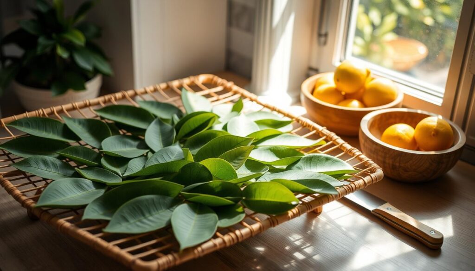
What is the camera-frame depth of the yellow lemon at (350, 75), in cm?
114.6
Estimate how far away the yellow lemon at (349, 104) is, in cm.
115.5
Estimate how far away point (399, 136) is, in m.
1.016
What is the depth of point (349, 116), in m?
1.144
